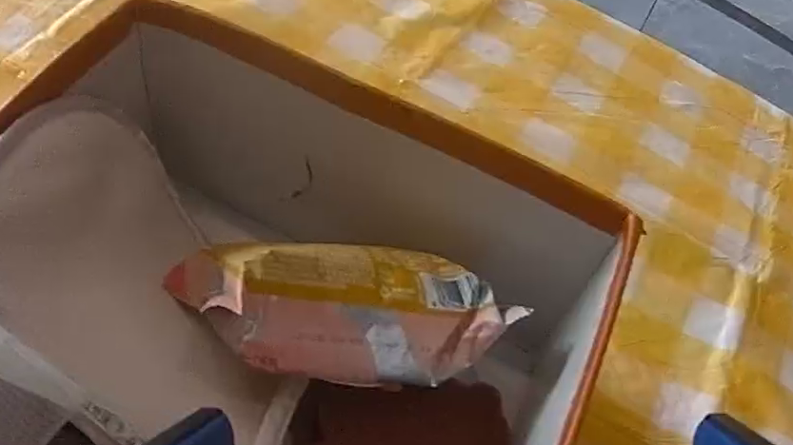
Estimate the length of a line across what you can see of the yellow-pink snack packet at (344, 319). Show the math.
Physical size ≈ 4.7 cm
Opposite edges: (340, 382), (350, 245)
Size in pixels = √((350 − 340)² + (382 − 245)²) = 137 px
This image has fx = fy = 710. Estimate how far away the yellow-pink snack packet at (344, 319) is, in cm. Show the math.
Distance = focal length × physical size / size in pixels = 710 × 4.7 / 137 = 24.4 cm
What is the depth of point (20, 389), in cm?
17.7
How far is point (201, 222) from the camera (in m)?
0.313
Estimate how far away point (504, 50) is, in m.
0.444
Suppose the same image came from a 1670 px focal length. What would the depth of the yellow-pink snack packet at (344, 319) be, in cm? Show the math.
Distance = focal length × physical size / size in pixels = 1670 × 4.7 / 137 = 57.3 cm
